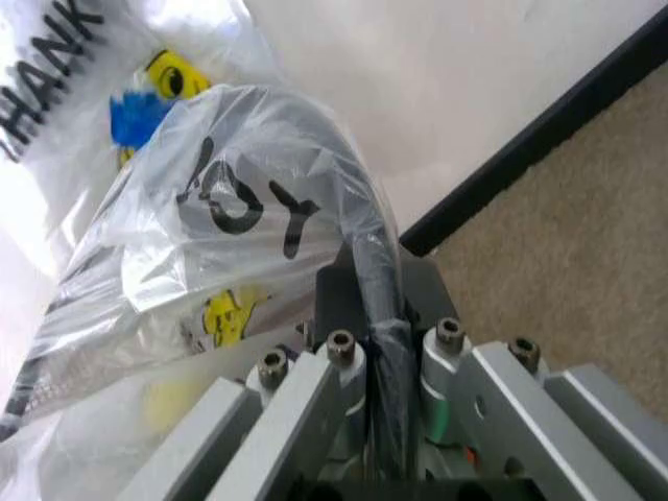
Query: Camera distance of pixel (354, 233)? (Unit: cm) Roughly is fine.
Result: Around 11cm
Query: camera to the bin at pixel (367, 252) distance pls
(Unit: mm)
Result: Around 110mm
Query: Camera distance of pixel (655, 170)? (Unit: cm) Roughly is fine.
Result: Around 36cm
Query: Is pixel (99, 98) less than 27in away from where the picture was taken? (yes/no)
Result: Yes
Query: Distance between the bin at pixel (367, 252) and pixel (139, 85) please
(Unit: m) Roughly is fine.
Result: Around 0.30m
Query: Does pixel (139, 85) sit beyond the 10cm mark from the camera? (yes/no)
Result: Yes
